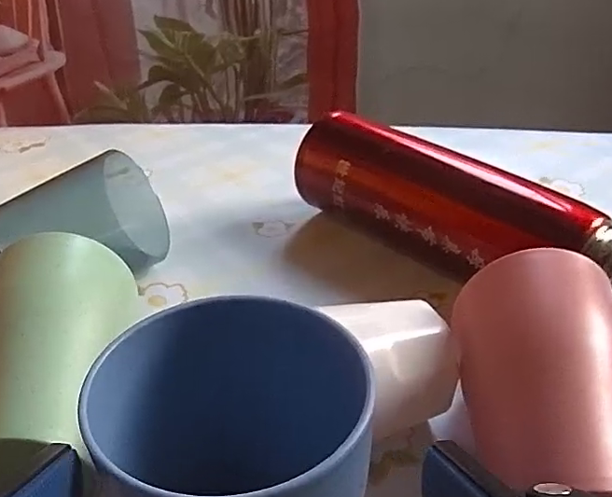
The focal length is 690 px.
Can you tell me whether the red flask near (458,208) or the white cup near (402,362) is closer to the camera?
white cup
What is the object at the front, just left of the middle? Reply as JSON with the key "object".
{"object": "blue cup"}
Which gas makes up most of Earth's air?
Nitrogen
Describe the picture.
Several cups in different colours and a shiny red flask sit on a pale flowered tabletop, with a leafy plant in the background.
Depth of the surface at (284,420) from the viewer? (Unit: cm)
16.9
For my depth test, please say which of the green cup near (48,348) and the blue cup near (227,460) is the farther object.
green cup
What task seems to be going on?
Picking up or sorting cups
Depth reading at the pink cup near (551,376)? (Unit: cm)
22.7
